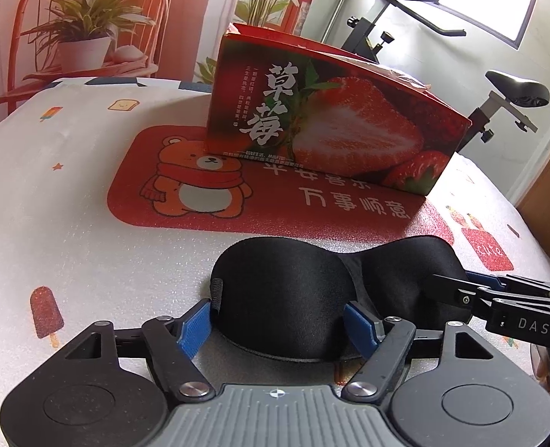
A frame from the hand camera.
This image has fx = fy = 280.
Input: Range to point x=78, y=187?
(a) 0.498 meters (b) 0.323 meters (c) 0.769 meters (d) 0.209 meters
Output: (d)
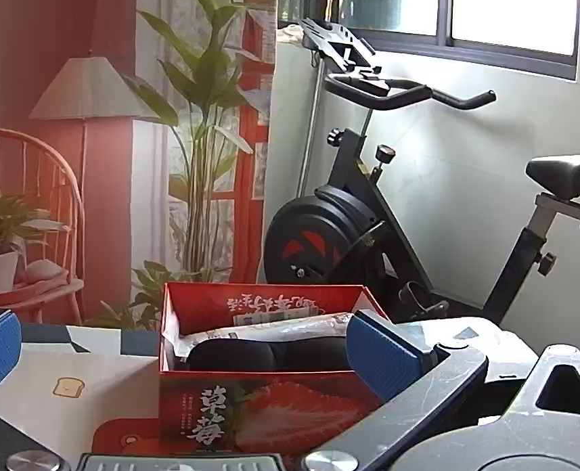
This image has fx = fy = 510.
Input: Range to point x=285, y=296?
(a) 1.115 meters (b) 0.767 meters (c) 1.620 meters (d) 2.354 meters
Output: (b)
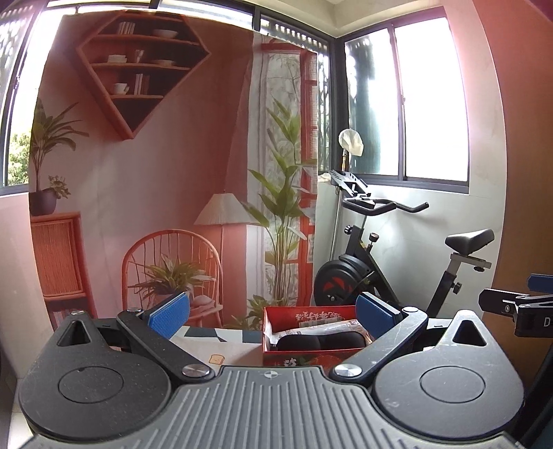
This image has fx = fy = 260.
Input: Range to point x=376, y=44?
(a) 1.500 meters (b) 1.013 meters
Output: (a)
